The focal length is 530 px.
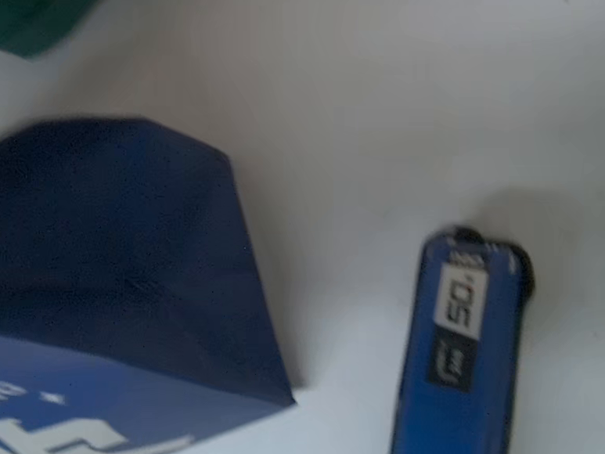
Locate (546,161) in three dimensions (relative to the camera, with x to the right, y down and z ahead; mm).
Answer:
(93, -24, 207)

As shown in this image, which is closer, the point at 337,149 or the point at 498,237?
the point at 498,237

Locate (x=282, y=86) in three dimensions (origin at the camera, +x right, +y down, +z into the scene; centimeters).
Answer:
(-1.0, -6.3, 25.2)

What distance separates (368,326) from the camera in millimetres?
219

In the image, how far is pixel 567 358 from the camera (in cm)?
19.4

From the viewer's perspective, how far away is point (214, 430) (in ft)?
0.643

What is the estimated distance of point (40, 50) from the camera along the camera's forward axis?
0.300 meters

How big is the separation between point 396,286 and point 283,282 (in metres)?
0.049

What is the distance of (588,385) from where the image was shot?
0.190m

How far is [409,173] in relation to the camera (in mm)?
224

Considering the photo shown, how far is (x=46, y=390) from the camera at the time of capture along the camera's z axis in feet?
0.434

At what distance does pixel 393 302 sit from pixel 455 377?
49 mm

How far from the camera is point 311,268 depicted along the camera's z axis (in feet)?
0.759

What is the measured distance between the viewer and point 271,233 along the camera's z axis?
0.790 feet

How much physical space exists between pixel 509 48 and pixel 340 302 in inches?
4.69

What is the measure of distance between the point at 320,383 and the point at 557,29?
164 millimetres

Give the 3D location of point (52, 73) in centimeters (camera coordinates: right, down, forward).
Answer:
(-15.1, -8.7, 30.6)

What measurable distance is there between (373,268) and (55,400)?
0.428ft

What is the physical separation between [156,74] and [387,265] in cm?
15.8

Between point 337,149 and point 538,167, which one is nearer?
point 538,167
